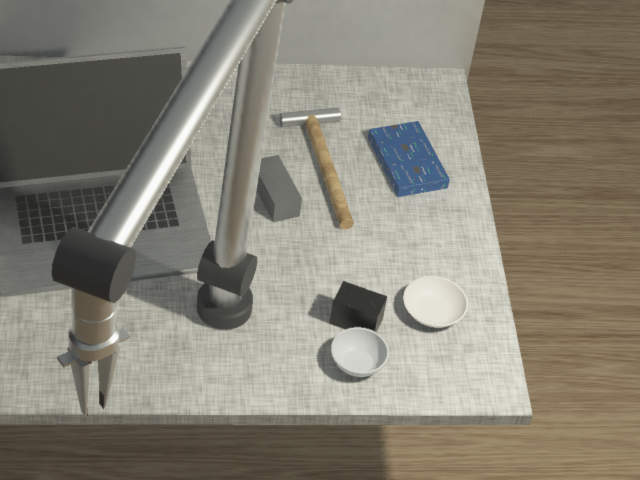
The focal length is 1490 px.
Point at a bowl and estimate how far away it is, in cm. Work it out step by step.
Pixel: (359, 351)
Edges: (332, 352), (388, 352)
Size in the image = 388 - 332 = 56 px
Real size ≈ 8.9 cm
Depth = focal length * real size / size in the image = 1490 * 8.9 / 56 = 236.8 cm
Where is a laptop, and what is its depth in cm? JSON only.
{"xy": [82, 159], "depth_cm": 256.3}
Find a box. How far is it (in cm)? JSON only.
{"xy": [408, 159], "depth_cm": 266.9}
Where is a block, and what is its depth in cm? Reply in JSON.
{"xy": [278, 190], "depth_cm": 255.7}
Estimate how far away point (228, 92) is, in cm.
278.1
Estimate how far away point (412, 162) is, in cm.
266.5
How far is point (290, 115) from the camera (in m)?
2.716
